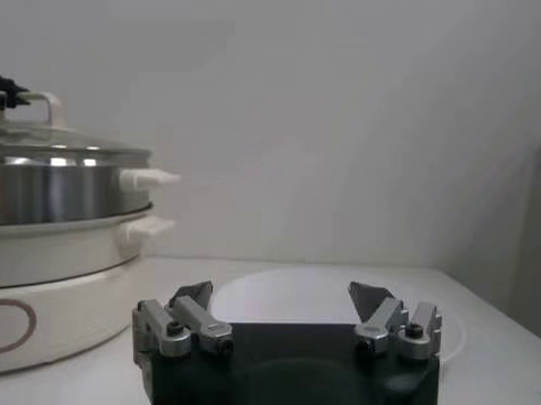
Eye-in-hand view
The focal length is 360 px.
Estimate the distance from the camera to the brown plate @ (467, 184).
I can't spot any brown plate.

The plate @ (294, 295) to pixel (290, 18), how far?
Just about 534 mm.

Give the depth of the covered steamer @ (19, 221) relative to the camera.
Approximately 324 mm.

